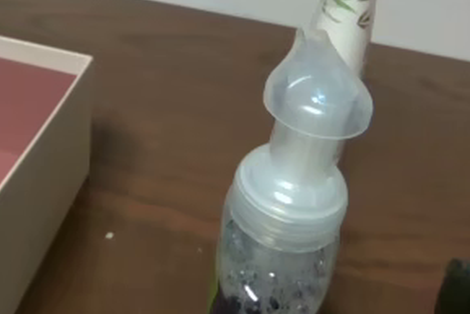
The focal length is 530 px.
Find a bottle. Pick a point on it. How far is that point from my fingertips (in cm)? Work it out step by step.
Where the fingertips would meet: at (174, 299), depth ≈ 9.5 cm
Bottle: at (287, 196), depth ≈ 17.3 cm
Ahead = object depth − fingertip depth = 17.3 − 9.5 = 7.8 cm
Right of the fingertips ≈ 3.7 cm
Down from the fingertips ≈ -0.5 cm
Straight-line distance = √(ahead² + right² + down²) = √(7.8² + 3.7² + (-0.5)²) = 8.6 cm
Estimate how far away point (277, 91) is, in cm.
16.7
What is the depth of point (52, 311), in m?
0.277
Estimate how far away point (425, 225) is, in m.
0.363
